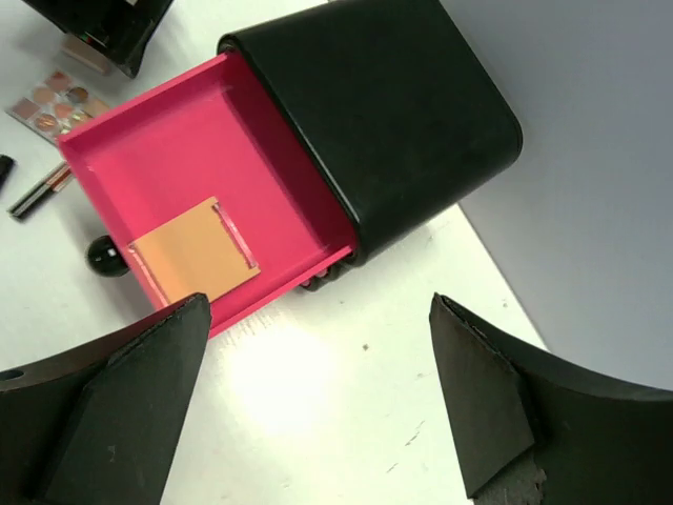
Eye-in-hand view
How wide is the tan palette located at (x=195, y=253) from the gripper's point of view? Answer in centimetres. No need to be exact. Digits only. 7
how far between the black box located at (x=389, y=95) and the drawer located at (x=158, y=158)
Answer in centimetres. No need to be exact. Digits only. 18
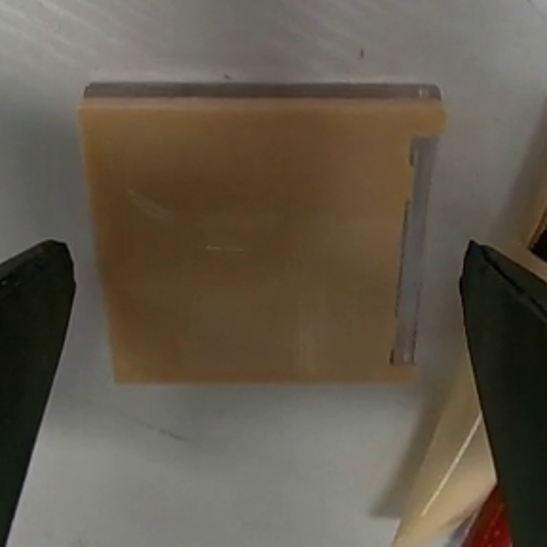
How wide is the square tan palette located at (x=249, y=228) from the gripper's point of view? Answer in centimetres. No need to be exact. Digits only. 7
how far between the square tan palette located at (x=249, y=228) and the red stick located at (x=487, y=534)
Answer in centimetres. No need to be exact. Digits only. 11
